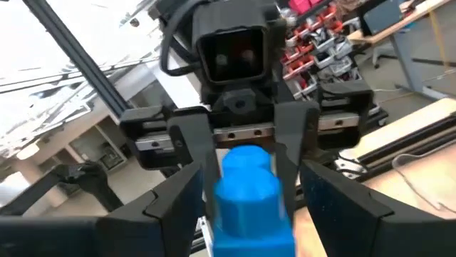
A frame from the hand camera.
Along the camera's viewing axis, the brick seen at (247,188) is 3.5 inches out.
